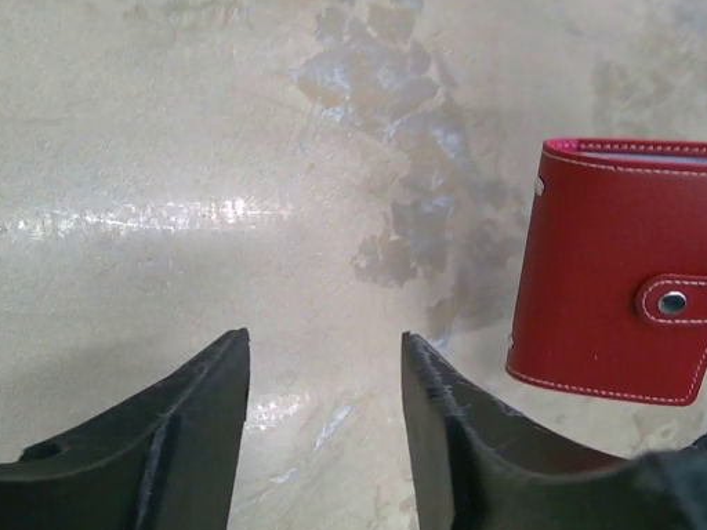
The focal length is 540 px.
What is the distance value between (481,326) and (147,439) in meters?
0.23

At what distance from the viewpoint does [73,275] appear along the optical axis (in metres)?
0.17

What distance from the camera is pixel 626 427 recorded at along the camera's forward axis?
0.37 metres

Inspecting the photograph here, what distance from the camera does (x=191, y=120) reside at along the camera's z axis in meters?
0.20

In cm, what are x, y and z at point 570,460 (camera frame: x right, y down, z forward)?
(2.7, 2.4, 6.6)

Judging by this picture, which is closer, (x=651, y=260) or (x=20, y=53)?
(x=20, y=53)

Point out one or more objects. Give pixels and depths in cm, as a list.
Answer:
- bare worktop [109, 127]: 18.2 cm
- card holder [634, 272]: 20.0 cm

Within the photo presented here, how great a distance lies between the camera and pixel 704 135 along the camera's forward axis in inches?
17.75

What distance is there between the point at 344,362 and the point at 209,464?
135 millimetres

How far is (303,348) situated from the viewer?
22.5 centimetres

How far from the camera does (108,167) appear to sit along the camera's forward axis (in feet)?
0.60

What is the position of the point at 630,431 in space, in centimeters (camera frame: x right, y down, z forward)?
(19.3, 11.6, 37.4)

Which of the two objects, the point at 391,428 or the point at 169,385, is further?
the point at 391,428

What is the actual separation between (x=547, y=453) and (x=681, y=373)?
180mm

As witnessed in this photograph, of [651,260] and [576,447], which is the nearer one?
[576,447]

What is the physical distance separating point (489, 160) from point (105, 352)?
212 millimetres

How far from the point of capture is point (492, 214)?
0.29 meters

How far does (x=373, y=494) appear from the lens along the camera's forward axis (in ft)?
0.80
